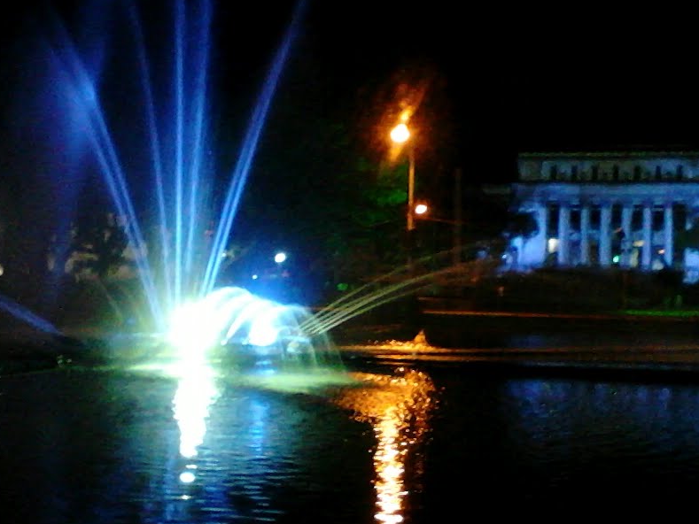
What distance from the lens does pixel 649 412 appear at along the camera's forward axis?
1526cm

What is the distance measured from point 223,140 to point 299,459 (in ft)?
90.0

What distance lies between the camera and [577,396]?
56.3ft

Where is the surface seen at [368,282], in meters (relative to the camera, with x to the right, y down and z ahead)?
(0.75, 0.80, 45.43)

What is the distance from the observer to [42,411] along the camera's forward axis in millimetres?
14805

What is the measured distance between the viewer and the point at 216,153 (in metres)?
38.1

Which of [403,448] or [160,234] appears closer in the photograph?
[403,448]

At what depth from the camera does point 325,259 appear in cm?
4339

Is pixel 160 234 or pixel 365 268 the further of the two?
pixel 365 268

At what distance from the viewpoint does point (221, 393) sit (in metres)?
17.2

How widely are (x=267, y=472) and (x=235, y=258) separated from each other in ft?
103

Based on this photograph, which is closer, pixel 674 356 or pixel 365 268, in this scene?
pixel 674 356

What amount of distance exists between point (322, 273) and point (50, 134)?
43.6 ft

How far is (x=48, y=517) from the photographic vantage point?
881 cm

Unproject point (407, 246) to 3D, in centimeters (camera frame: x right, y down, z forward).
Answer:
(168, -45, 3441)

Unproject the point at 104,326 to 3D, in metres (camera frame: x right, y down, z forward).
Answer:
(-6.68, 1.75, 32.43)

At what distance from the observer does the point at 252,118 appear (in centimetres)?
3798

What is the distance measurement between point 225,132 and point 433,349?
14.3 meters

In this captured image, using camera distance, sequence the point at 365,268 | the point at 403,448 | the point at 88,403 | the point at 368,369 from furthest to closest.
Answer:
the point at 365,268 → the point at 368,369 → the point at 88,403 → the point at 403,448

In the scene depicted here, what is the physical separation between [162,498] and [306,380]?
9.92 m

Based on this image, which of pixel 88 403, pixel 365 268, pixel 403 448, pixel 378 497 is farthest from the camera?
pixel 365 268

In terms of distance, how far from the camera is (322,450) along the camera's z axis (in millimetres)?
11919

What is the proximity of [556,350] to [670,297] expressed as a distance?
36.7 m
